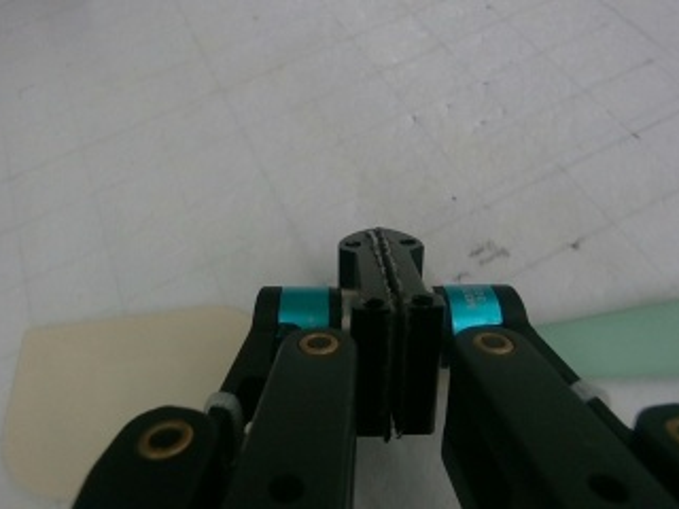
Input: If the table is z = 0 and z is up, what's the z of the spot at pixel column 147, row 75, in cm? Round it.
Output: 0
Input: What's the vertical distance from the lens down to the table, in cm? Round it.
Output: 11
